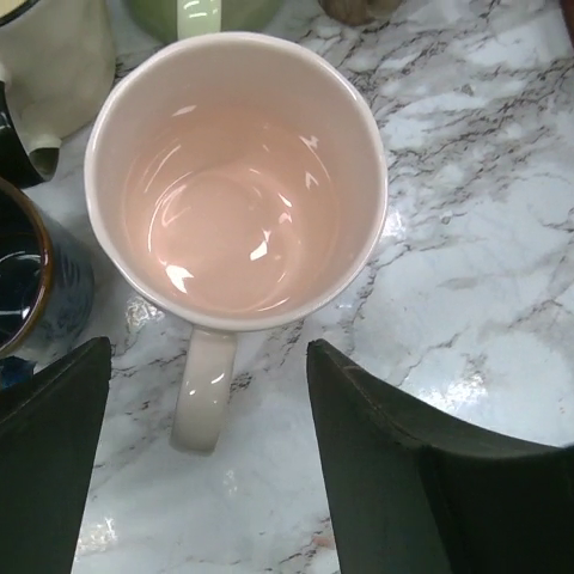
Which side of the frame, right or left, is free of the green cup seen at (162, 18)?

right

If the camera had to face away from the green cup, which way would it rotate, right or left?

right

